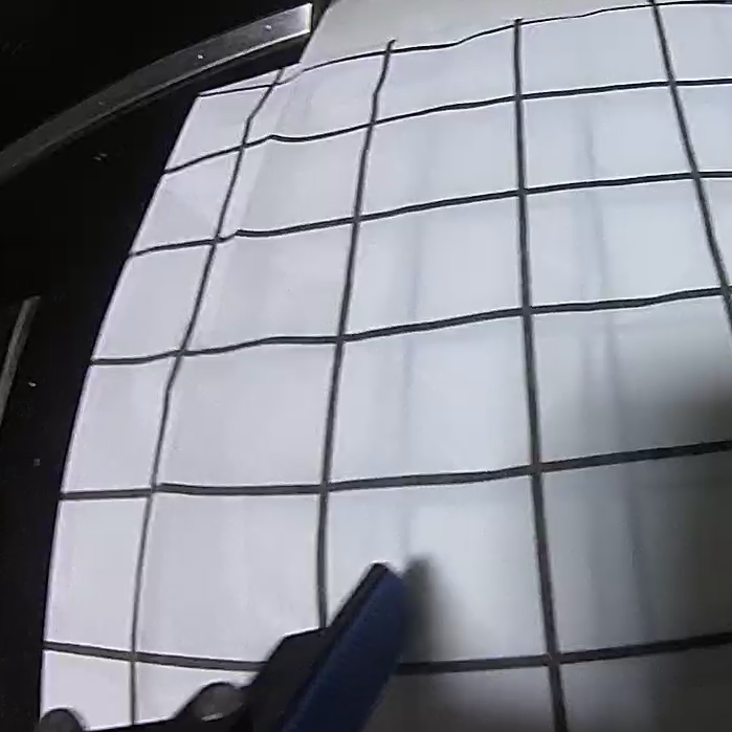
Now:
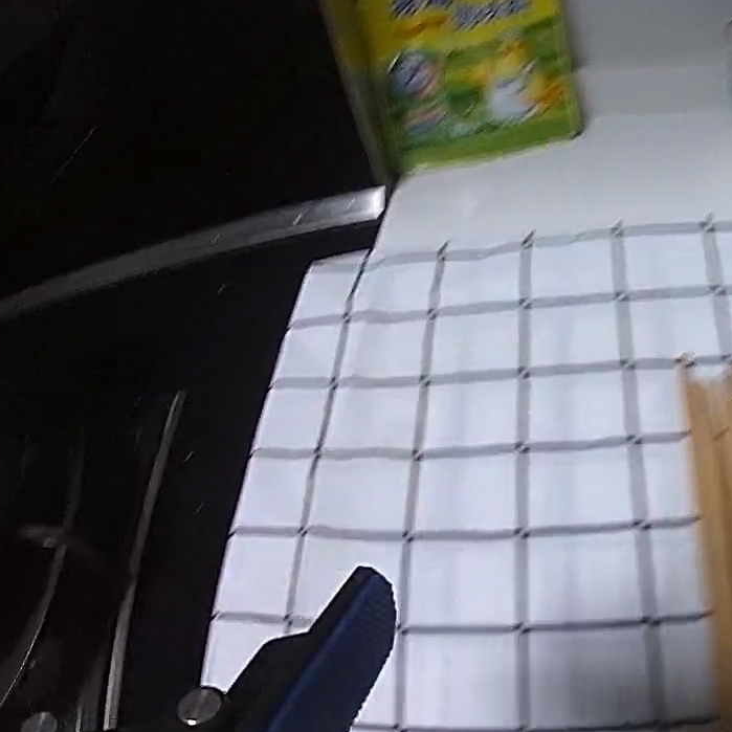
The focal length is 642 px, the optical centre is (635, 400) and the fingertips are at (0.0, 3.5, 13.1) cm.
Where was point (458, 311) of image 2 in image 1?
[412, 117]
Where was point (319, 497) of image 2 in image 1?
[178, 429]
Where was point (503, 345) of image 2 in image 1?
[486, 158]
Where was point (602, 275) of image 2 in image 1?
[641, 56]
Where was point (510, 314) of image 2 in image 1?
[498, 110]
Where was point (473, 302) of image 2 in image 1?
[437, 105]
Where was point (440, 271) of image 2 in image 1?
[386, 67]
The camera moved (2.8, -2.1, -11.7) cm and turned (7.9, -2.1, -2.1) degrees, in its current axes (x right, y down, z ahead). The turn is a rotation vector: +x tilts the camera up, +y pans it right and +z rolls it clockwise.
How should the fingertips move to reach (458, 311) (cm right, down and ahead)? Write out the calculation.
Match in image 1: (412, 117)
Lens distortion: too large to triangulate
Depth by eye ≈ 30.5 cm
Right of the camera ≈ -8.7 cm
Down from the camera ≈ -4.4 cm
Offset = (right, down, depth) - fingertips = (-8.7, -4.4, 30.5) - (0.0, 3.5, 13.1) = (-8.7, -7.9, 17.4) cm
Would closing now pinch that exact spot? no
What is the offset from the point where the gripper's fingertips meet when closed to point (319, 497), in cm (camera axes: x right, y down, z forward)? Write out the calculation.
Match in image 1: (178, 429)
Lens distortion: too large to triangulate
Depth by eye ≈ 24.7 cm
Right of the camera ≈ -13.4 cm
Down from the camera ≈ 4.1 cm
Offset = (right, down, depth) - fingertips = (-13.4, 4.1, 24.7) - (0.0, 3.5, 13.1) = (-13.4, 0.6, 11.6) cm
Would closing now pinch that exact spot? no
